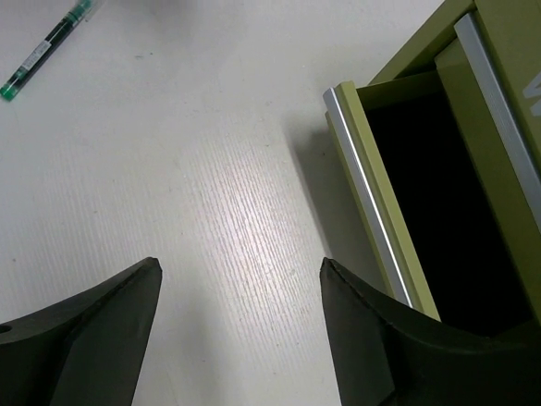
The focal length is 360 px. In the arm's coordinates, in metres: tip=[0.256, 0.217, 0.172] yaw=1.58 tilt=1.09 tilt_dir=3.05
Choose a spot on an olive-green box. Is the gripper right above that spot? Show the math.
Olive-green box: pixel (514, 55)
Where the gripper would land: (210, 283)
Gap right in the image ≈ 0.152 m
Gap up in the image ≈ 0.122 m
Image right, in the arm's axes = (cos(yaw), sin(yaw)) = (cos(1.58), sin(1.58)) = (-0.009, 1.000)
Image up, in the arm's axes = (-sin(yaw), cos(yaw)) = (-1.000, -0.009)
Move = gap right * image right + gap up * image up = 0.152 * (-0.009, 1.000) + 0.122 * (-1.000, -0.009) = (-0.123, 0.151) m
New position = tip + move = (0.256, 0.217) + (-0.123, 0.151) = (0.133, 0.368) m
Distance to move = sqrt((-0.123)^2 + 0.151^2) = 0.195 m
Lined up (within 0.02 m)? 0.195 >= 0.02, so no
